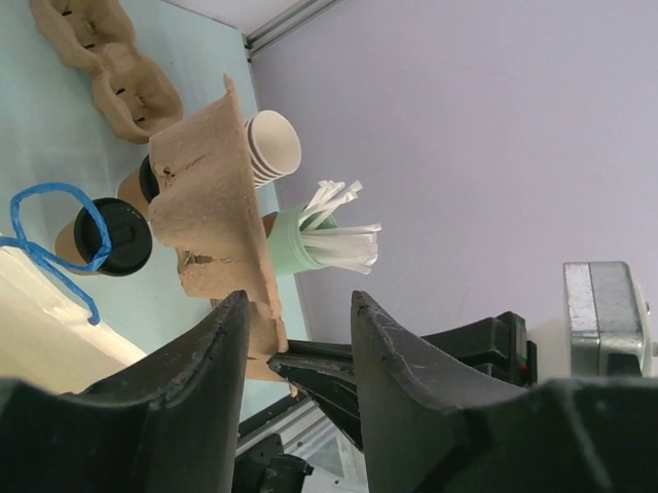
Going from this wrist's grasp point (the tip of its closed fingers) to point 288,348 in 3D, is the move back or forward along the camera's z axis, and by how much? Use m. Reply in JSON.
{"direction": "forward", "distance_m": 0.104}

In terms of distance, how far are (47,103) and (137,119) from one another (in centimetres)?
10.9

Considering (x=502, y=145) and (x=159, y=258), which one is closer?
(x=159, y=258)

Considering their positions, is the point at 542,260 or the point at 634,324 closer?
the point at 634,324

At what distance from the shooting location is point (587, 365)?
0.165 metres

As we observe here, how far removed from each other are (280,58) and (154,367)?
0.921 metres

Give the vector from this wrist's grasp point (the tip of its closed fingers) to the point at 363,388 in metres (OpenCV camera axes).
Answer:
(0.019, 0.017, -0.039)

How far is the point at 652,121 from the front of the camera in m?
0.606

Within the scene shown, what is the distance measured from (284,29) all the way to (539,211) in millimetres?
590

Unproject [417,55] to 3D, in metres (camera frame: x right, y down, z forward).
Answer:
(0.149, -0.323, 0.756)

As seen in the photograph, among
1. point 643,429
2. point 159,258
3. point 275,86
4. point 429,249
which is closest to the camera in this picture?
point 643,429

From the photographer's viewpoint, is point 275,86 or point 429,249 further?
point 275,86

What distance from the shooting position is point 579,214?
662 mm

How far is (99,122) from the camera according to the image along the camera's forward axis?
1.921 feet

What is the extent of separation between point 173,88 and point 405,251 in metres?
0.472

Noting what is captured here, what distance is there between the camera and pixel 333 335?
3.015 ft

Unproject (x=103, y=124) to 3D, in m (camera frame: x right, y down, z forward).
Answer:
(-0.312, -0.168, 0.590)

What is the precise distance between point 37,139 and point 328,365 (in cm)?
48.9

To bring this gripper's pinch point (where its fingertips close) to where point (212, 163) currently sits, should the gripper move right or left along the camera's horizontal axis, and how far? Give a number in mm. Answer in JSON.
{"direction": "left", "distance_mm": 37}

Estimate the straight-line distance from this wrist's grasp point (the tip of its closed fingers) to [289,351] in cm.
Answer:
11.2

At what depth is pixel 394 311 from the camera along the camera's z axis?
33.05 inches

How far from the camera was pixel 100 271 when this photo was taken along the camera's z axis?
0.458m

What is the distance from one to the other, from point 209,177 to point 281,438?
0.678 metres

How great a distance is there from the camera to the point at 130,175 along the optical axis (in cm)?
56.5

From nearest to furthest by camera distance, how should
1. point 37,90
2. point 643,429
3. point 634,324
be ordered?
point 643,429
point 634,324
point 37,90

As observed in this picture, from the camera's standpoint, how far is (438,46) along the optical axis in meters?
0.736

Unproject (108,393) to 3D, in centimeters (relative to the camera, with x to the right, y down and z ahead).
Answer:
(-3.4, 2.3, 6.6)
